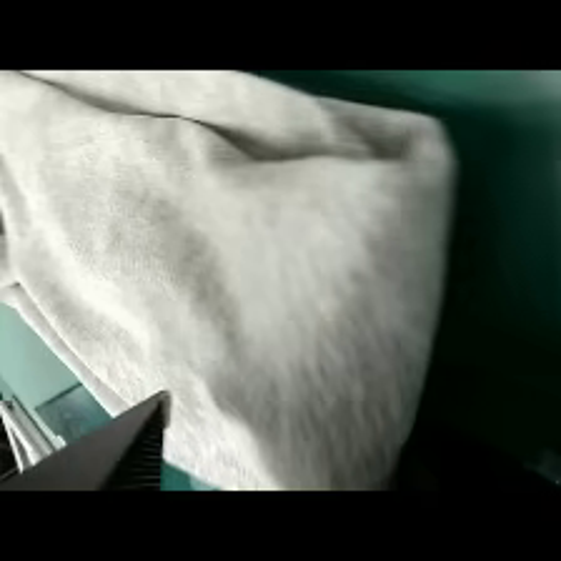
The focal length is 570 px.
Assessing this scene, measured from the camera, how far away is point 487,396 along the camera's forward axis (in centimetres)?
13.8

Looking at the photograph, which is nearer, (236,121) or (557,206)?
(557,206)

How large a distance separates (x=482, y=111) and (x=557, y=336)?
49mm

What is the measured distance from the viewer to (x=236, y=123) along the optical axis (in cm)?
15.4

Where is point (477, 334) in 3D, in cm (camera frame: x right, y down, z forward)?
(5.4, 0.5, 13.4)

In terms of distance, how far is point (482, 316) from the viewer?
13.1cm

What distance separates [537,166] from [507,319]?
0.112 ft

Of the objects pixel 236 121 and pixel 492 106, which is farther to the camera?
pixel 236 121

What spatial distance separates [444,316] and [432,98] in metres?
0.05

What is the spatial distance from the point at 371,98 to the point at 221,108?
44 mm

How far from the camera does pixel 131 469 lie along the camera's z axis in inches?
5.45

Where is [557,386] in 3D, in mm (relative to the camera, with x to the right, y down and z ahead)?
(68, 16, 125)

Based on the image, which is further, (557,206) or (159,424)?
(159,424)

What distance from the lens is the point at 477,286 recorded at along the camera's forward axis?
129mm

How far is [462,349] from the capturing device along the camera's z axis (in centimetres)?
13.8

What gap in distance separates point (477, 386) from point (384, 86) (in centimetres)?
7.4

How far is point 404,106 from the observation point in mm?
124

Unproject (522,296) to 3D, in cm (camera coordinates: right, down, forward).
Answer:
(5.9, -0.3, 12.2)

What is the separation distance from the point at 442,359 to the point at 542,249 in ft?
0.13

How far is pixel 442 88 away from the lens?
0.12 m

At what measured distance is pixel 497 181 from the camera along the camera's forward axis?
0.12 meters
